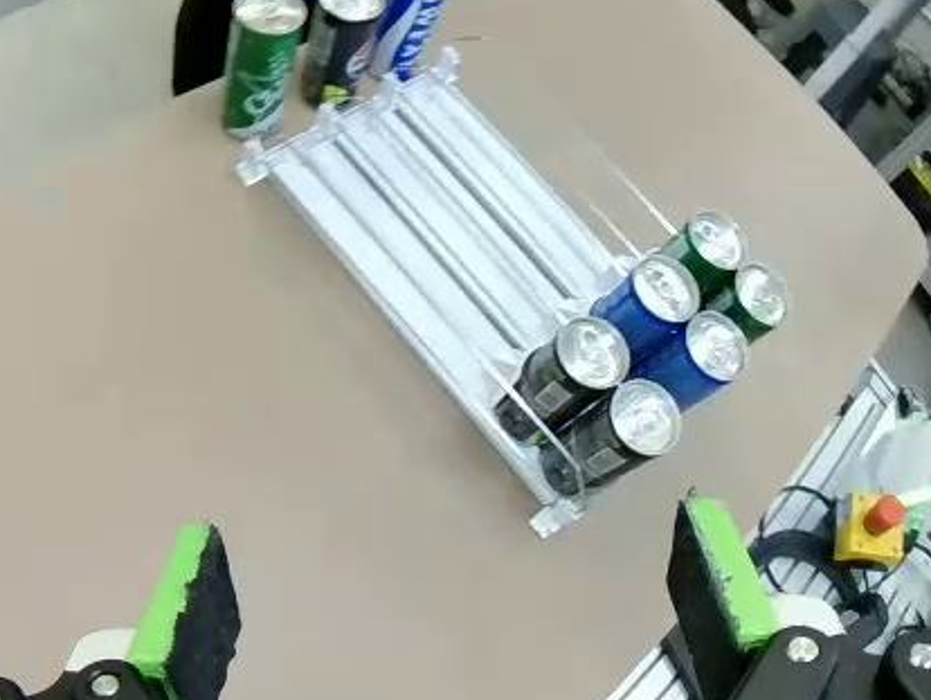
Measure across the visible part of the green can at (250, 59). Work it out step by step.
Actual span ≈ 5.0 cm
Edges: (228, 54), (291, 69)
Apparent span = √((291 − 228)² + (69 − 54)²) = 65 px
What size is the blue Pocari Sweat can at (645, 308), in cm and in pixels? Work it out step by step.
Actual span ≈ 6.4 cm
Edges: (621, 332), (685, 269)
Apparent span = √((685 − 621)² + (332 − 269)²) = 90 px
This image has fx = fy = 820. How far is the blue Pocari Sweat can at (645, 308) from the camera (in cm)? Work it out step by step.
Depth = focal length × actual span / apparent span = 820 × 6.4 / 90 = 58.3 cm
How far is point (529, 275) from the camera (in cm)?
68.2
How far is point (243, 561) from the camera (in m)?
0.524
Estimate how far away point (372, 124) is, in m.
0.709
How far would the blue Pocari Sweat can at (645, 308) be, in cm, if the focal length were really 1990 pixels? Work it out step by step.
Depth = focal length × actual span / apparent span = 1990 × 6.4 / 90 = 141.5 cm
